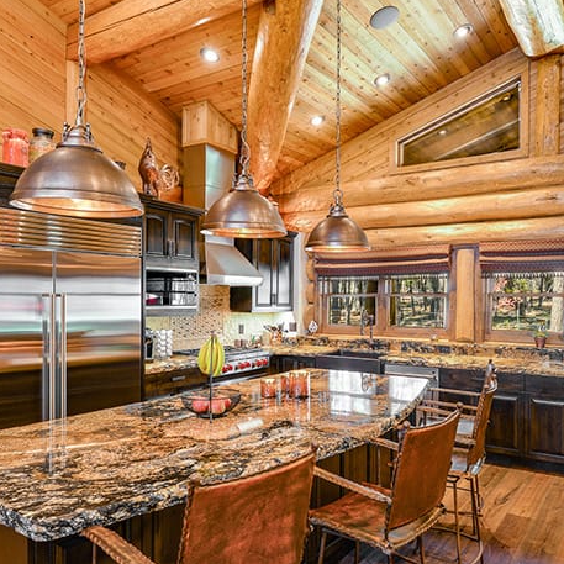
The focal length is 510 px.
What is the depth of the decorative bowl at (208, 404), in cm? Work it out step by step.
Endpoints: (181, 399), (241, 399)
Physical size ≈ 29.1 cm
Size in the image = 241 − 181 = 60 px
Depth = focal length × physical size / size in the image = 510 × 29.1 / 60 = 247.3 cm
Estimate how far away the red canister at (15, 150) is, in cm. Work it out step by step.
Endpoints: (15, 128), (15, 166)
Physical size ≈ 26.3 cm
Size in the image = 166 − 128 = 38 px
Depth = focal length × physical size / size in the image = 510 × 26.3 / 38 = 353.0 cm
